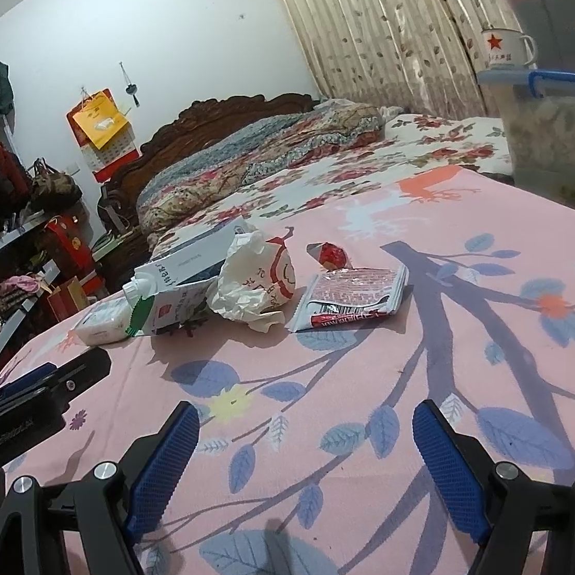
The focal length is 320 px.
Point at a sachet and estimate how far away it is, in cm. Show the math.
Pixel: (353, 299)
Edge pixels: (299, 303), (406, 286)
Apparent span = √((406 − 299)² + (303 − 286)²) = 108 px
True span ≈ 8.6 cm
Distance from the camera = focal length × true span / apparent span = 320 × 8.6 / 108 = 25.5 cm
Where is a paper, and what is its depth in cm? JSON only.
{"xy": [257, 284], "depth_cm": 25.4}
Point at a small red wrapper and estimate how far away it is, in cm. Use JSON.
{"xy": [332, 254], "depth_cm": 26.9}
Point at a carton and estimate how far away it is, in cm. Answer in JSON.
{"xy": [182, 289], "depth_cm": 24.6}
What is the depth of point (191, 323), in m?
0.309
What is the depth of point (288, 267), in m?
0.265
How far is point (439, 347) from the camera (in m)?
0.185
